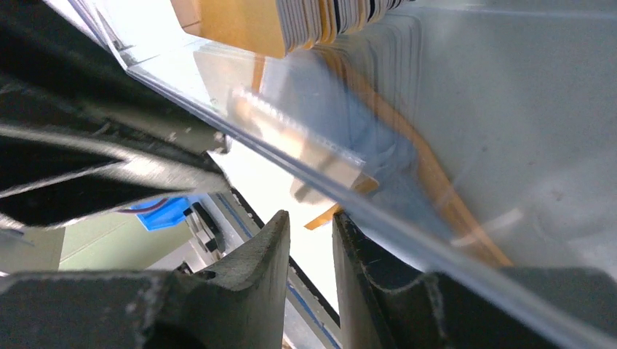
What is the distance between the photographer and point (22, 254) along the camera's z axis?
2.418 ft

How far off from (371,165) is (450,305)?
0.09 m

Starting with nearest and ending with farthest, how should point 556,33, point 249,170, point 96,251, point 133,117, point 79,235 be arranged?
point 556,33 → point 133,117 → point 249,170 → point 79,235 → point 96,251

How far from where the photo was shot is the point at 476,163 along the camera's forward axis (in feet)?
0.29

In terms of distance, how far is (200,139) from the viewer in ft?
0.42

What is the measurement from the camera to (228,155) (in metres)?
0.29

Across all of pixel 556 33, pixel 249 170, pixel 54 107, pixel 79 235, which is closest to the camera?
pixel 556 33

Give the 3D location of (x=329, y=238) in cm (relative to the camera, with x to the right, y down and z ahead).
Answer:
(1.2, 4.1, 20.8)

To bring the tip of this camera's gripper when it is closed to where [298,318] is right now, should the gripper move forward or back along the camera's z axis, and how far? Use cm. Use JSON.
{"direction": "forward", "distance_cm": 30.2}

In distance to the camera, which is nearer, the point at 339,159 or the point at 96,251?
the point at 339,159

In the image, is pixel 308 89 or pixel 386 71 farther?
pixel 308 89

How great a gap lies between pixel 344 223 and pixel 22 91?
10.6 cm

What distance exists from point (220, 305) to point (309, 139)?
0.10 metres

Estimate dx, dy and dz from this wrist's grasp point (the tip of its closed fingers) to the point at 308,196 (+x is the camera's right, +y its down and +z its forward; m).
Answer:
(-0.001, -0.004, 0.043)

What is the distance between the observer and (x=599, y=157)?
6.6cm

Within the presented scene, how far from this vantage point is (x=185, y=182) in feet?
0.39

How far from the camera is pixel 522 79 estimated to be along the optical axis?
0.226 ft

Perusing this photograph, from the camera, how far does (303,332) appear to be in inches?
19.20

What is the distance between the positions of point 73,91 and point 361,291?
116 mm

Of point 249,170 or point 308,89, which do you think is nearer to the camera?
point 308,89

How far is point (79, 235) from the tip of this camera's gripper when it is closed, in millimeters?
1665

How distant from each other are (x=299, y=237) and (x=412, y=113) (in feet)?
0.59

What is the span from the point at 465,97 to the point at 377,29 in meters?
0.03

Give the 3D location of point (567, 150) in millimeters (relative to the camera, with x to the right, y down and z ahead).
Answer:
(58, -6, 69)

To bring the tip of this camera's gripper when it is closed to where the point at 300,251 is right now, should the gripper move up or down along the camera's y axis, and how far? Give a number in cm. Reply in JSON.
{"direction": "down", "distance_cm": 5.0}

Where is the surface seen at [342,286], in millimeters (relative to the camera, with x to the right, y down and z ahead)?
(9, 33, 94)

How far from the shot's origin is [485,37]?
0.07 meters
